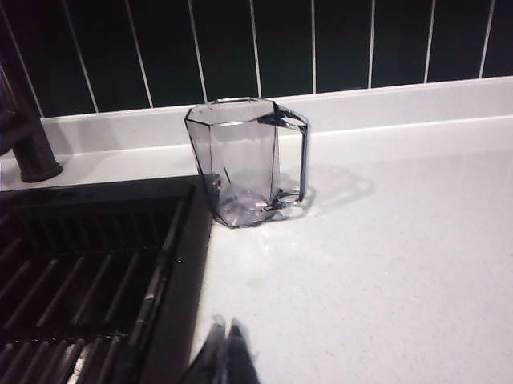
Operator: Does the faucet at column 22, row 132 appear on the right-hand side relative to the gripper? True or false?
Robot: False
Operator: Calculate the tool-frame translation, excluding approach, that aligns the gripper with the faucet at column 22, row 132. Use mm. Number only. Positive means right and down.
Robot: (-275, 82)
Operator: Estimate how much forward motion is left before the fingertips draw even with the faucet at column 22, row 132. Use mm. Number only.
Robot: 329
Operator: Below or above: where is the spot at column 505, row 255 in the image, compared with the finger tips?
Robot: Above
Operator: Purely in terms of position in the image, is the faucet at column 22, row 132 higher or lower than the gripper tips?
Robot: Higher
